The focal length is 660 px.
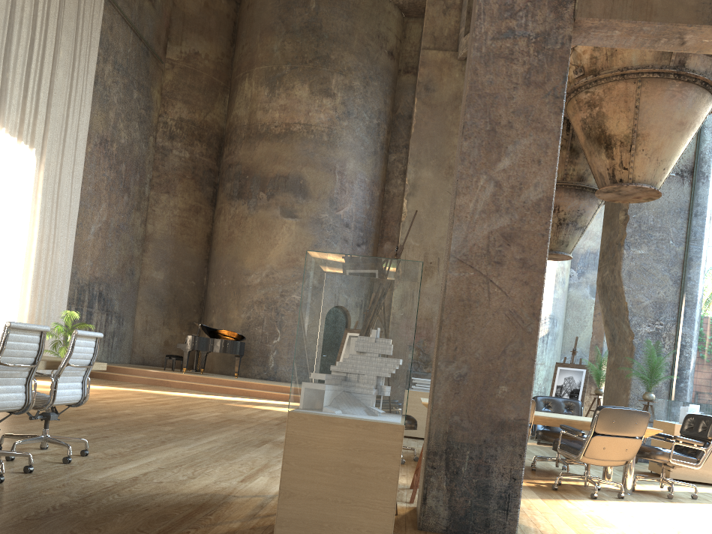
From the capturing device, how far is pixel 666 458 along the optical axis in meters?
6.60

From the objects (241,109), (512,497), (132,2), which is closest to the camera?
(512,497)

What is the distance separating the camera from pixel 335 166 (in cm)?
1871

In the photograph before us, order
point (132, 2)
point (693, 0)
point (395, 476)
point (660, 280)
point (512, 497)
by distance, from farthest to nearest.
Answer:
point (132, 2)
point (660, 280)
point (693, 0)
point (512, 497)
point (395, 476)

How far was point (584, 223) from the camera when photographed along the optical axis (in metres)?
13.3

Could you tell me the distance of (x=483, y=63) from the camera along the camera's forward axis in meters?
4.42

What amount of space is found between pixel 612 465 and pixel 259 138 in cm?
1473

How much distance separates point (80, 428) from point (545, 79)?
5.57 metres

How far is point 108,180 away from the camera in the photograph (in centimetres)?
1649

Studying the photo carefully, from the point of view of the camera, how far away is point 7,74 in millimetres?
12154

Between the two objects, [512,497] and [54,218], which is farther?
[54,218]

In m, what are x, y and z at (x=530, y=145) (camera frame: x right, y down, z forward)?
(1.10, -0.75, 4.31)

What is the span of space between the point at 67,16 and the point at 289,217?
271 inches

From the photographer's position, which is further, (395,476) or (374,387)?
(374,387)

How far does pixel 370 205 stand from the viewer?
63.7ft

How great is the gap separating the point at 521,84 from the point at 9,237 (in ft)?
36.0

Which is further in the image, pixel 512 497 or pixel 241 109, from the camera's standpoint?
pixel 241 109

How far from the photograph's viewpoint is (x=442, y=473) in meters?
4.03

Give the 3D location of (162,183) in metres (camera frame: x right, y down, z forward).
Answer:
(-5.48, -2.34, 19.14)

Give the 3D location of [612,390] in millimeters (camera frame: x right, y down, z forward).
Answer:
(4338, 2077, 10994)

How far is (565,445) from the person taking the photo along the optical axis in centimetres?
626

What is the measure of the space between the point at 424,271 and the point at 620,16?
23.2 ft

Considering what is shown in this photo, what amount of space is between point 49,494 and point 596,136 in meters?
7.67
